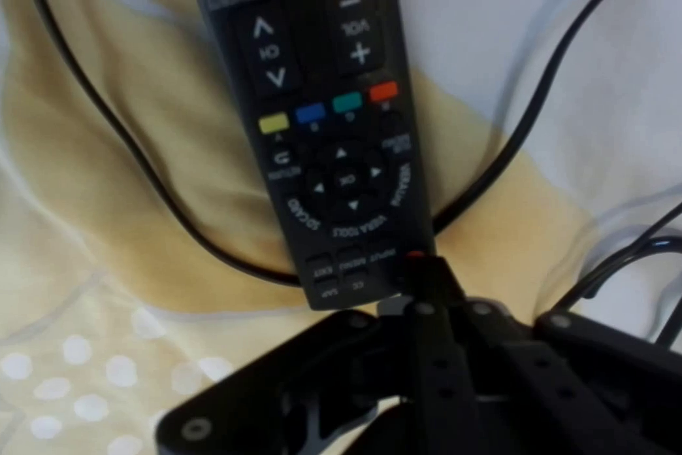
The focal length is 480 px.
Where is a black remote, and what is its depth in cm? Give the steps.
Pixel: (345, 208)
Edge pixels: (255, 157), (416, 130)
Size in the image = sqrt((416 - 255)^2 + (157 - 130)^2) = 163 px
Actual size ≈ 4.8 cm
Depth = focal length * actual size / size in the image = 480 * 4.8 / 163 = 14.1 cm
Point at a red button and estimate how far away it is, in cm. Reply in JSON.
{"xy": [416, 255], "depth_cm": 16.4}
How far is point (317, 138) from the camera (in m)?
0.138
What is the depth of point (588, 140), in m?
0.168
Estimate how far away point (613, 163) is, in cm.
17.4
